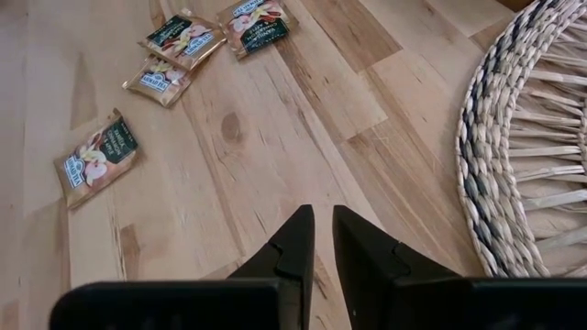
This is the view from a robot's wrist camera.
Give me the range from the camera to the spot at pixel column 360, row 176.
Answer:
20.3 centimeters.
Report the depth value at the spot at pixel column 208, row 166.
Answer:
23.4 centimeters.
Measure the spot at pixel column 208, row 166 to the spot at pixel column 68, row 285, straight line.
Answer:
13.4 centimeters.
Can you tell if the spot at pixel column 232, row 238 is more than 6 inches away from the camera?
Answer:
Yep.
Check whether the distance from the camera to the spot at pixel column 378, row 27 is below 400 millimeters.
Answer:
Yep.
